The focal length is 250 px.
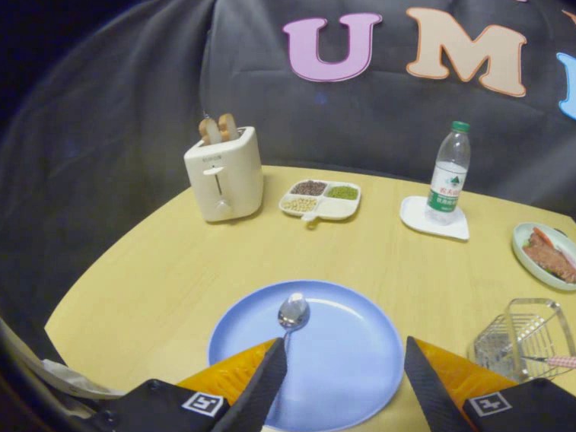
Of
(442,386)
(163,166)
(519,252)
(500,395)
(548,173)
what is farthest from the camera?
(163,166)

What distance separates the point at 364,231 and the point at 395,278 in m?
0.13

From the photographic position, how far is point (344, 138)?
0.69m

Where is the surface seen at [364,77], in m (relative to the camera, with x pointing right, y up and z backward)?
(0.174, 0.448, -0.565)

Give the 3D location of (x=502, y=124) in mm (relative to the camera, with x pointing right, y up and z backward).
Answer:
(538, 320, -442)

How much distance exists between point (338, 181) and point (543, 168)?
2.029 feet

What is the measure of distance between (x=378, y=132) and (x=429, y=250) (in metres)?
0.44

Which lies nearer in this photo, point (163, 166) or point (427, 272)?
point (427, 272)

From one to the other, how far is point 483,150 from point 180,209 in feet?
2.65

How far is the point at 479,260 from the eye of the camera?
31.7 cm

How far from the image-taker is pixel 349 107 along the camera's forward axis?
24.90 inches

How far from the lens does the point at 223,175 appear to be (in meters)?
0.44

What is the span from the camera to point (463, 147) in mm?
339

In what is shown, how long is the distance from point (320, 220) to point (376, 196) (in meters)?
0.16

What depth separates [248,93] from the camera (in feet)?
2.39

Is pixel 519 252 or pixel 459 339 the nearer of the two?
pixel 459 339

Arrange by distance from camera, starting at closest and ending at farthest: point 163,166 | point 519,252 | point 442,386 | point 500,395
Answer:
1. point 500,395
2. point 442,386
3. point 519,252
4. point 163,166

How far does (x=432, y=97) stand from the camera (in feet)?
1.68

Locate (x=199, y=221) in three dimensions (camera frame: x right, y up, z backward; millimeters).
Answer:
(-192, -9, -516)

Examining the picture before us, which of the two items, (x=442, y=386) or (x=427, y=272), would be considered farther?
(x=427, y=272)

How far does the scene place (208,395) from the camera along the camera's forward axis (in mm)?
67

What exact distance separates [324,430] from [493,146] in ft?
2.56

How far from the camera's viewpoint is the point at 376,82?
56.0 cm
